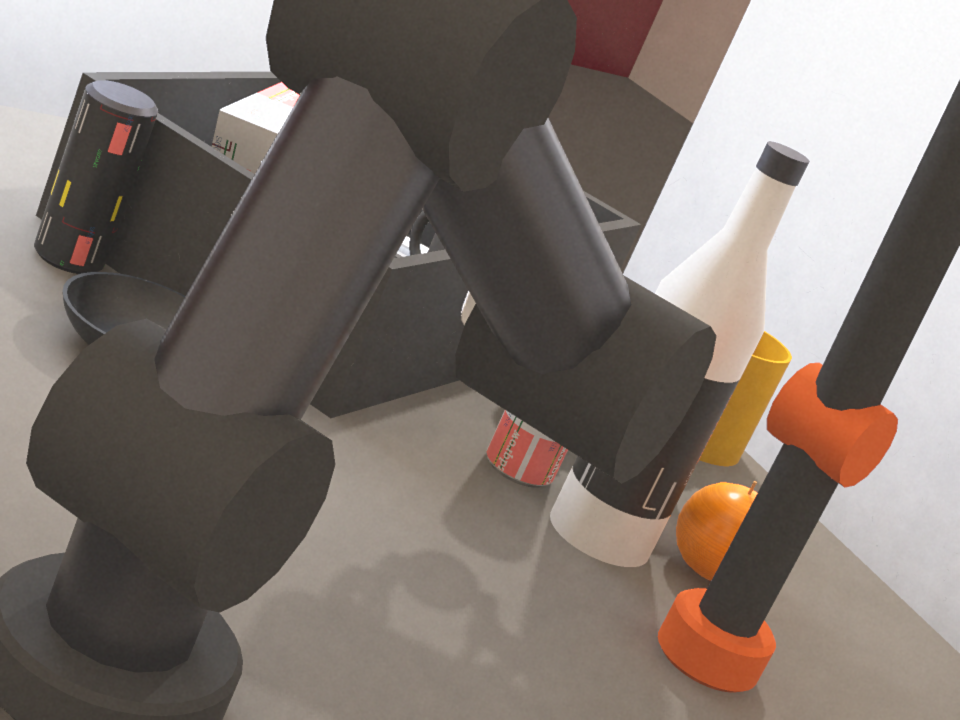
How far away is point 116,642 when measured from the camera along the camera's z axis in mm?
838

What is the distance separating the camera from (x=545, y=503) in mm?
1272

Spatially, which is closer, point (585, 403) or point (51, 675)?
point (51, 675)

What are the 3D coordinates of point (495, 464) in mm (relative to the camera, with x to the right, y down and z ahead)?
(11, 75, 1283)

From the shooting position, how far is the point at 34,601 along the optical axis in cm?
86.5

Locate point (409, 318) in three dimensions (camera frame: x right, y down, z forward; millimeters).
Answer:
(-50, -29, 1276)

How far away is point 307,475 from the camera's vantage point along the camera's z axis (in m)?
0.835

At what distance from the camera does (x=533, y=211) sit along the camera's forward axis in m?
0.857

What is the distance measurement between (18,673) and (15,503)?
192 millimetres

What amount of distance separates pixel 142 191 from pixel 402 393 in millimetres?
241

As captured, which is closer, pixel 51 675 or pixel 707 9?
pixel 51 675

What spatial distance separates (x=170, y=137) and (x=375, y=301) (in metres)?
0.205

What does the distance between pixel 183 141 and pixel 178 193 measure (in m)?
0.038

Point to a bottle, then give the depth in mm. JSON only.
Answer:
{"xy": [738, 324], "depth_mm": 1163}

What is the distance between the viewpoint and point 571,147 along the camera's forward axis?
5091mm

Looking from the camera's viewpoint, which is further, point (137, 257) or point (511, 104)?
point (137, 257)

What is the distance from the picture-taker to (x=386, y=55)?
0.778m

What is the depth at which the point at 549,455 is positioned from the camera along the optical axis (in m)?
1.273
